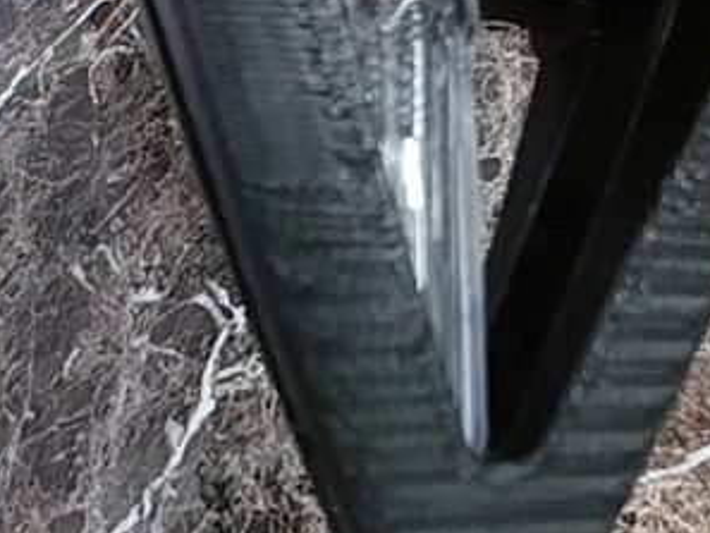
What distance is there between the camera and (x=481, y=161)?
0.393 m

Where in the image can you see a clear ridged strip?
(421, 228)

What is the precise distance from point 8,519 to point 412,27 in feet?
1.051

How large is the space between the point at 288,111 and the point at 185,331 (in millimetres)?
318

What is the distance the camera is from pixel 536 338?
2.48 inches

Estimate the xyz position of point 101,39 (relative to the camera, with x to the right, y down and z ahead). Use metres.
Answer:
(-0.168, -0.153, 0.516)

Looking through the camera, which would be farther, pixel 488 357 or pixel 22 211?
pixel 22 211

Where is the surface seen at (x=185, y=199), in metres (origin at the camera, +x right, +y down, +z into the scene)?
(-0.085, -0.034, 0.408)

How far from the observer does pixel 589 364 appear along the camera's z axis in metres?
0.057

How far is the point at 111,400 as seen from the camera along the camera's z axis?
0.343 metres

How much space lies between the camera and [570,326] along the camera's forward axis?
60 millimetres

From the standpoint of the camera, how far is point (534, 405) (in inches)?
2.35

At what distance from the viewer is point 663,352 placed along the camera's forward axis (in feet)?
0.189

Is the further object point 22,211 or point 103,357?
point 22,211

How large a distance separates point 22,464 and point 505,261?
0.313 m

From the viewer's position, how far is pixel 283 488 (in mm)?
305

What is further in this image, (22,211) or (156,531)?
(22,211)

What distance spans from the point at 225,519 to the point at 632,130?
27.2 centimetres
